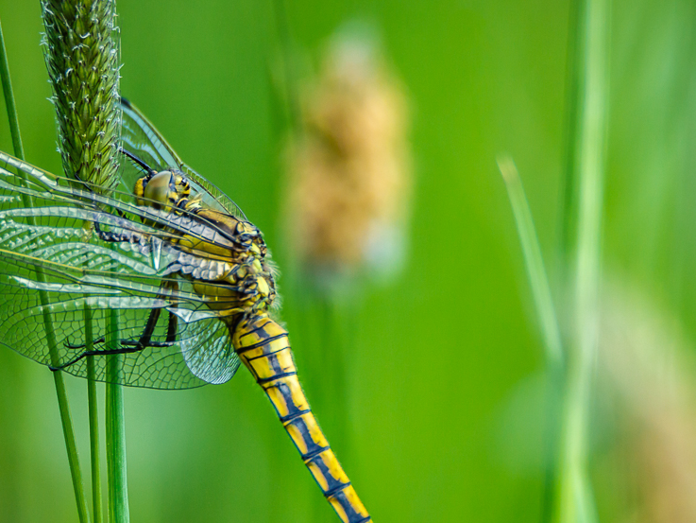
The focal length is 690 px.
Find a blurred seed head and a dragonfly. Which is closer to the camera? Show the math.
Blurred seed head: pixel (349, 165), depth ≈ 11.3 cm
Dragonfly: pixel (110, 276), depth ≈ 7.2 cm
Comparison: 7.2 < 11.3
Closer: dragonfly
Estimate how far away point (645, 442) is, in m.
0.10
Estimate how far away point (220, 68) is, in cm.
13.5
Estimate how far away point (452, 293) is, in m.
0.15
